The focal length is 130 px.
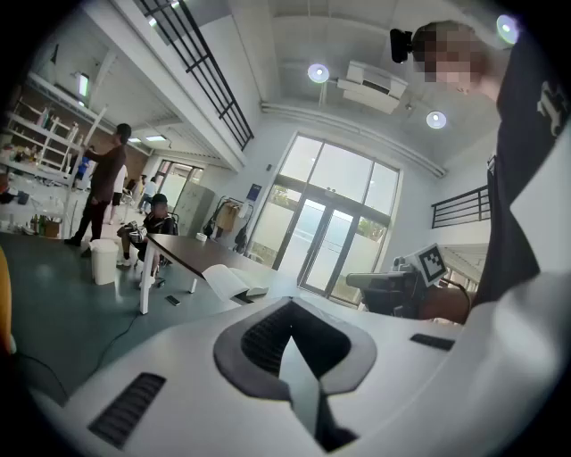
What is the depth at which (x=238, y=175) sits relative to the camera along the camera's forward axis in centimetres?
376.1

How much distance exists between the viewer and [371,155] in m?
3.58

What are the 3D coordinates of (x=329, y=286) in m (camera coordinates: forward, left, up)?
(3.377, -1.124, -1.544)

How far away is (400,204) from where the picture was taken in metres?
3.07

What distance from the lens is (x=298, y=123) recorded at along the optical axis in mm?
3752

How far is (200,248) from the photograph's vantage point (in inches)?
41.87

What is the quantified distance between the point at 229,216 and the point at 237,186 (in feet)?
3.12

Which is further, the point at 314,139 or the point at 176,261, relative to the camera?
the point at 314,139

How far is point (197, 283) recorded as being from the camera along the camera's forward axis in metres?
1.69

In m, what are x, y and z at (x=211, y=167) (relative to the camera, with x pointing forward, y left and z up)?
(3.955, 2.563, 2.108)

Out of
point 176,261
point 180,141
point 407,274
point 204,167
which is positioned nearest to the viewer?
point 407,274

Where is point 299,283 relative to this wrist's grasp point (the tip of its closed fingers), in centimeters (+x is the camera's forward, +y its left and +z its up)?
(337.7, -30.2, -140.2)

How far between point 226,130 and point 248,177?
56.34 inches

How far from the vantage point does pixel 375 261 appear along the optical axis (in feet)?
10.79

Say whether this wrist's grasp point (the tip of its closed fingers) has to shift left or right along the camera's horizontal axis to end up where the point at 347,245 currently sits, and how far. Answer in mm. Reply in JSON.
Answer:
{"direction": "right", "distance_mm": 1599}

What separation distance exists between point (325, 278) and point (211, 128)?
14.675 ft

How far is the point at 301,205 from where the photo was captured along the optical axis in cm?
372.9

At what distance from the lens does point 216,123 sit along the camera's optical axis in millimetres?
2151

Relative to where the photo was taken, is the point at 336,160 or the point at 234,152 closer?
the point at 234,152

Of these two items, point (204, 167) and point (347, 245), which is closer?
point (347, 245)

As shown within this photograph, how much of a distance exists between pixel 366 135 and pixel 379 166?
42.38 inches

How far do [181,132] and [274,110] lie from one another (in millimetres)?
2903

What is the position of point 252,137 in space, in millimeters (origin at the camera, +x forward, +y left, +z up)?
(3845, 1176, 3022)

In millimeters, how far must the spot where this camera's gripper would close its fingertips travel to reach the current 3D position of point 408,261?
264

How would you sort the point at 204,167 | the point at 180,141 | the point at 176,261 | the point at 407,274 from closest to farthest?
the point at 407,274, the point at 176,261, the point at 180,141, the point at 204,167

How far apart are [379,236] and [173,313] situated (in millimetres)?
4487

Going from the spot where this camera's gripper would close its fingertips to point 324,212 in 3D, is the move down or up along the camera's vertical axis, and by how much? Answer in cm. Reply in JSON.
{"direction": "up", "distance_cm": 51.9}
